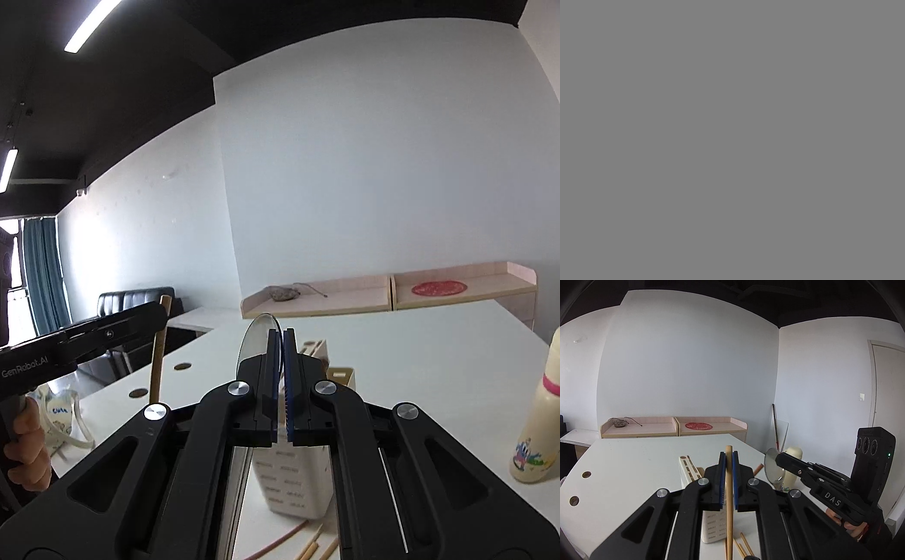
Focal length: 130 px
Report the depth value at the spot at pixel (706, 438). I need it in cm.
109.5
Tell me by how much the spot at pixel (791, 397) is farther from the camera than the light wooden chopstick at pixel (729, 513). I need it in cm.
185.6
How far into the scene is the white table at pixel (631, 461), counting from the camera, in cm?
54.5
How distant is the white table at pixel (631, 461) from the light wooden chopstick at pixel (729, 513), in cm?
68.7
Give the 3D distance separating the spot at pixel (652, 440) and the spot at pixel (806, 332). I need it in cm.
254.8
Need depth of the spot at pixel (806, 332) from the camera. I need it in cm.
153.0
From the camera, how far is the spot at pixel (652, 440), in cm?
87.3
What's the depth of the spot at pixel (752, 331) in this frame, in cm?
172.9
